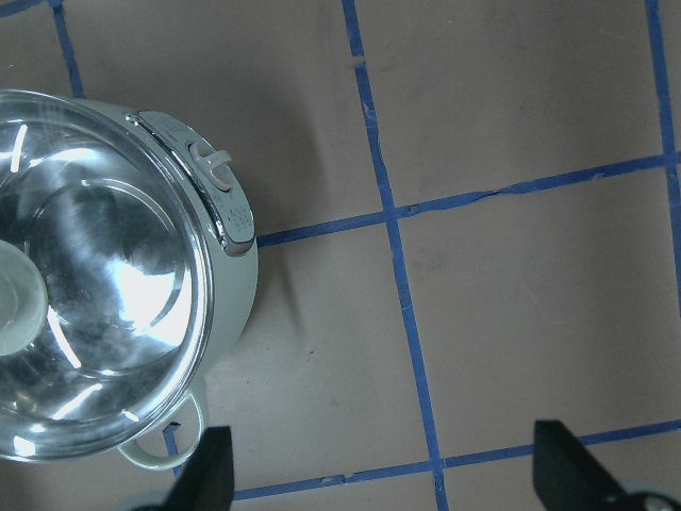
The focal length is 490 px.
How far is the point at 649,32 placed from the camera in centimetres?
39.5

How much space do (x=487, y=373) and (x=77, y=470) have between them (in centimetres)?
40.8

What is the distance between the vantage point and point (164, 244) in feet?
1.301

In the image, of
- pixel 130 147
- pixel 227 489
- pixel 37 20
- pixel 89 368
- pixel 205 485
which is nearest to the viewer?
pixel 205 485

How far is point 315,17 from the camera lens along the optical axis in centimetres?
40.7

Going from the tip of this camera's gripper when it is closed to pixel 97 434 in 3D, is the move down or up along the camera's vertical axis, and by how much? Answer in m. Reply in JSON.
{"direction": "down", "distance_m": 0.067}

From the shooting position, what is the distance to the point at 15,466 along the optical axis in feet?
1.586

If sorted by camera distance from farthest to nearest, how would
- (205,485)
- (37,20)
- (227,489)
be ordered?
1. (37,20)
2. (227,489)
3. (205,485)

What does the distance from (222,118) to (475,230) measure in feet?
0.781

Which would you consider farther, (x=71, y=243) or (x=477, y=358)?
(x=477, y=358)

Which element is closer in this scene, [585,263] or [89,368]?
[89,368]

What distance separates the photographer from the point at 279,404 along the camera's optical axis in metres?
0.460

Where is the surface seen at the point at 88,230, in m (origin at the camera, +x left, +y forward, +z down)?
(0.212, 0.404, -0.018)

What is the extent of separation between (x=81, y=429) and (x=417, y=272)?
285mm

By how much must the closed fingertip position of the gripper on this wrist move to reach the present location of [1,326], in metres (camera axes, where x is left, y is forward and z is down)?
(0.201, 0.109, -0.019)

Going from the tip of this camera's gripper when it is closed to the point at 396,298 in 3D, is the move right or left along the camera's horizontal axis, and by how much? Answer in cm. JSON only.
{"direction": "right", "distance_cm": 3.3}

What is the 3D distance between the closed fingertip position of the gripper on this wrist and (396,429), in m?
0.318

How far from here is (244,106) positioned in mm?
421

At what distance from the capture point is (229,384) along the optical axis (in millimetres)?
460

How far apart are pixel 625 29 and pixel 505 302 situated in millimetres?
244

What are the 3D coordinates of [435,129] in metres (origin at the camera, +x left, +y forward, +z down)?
(-0.075, 0.415, -0.104)

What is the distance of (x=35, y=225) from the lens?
15.69 inches

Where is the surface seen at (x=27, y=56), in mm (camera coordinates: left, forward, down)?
(277, 424, -169)

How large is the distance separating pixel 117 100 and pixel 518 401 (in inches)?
17.54

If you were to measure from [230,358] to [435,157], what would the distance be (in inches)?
10.21

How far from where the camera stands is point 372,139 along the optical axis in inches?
16.52

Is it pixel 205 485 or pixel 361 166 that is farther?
pixel 361 166
